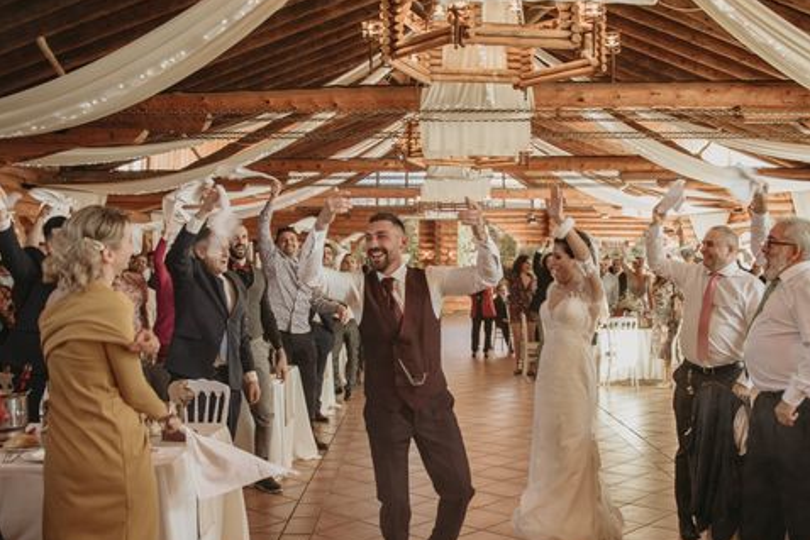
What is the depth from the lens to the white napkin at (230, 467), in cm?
328.1
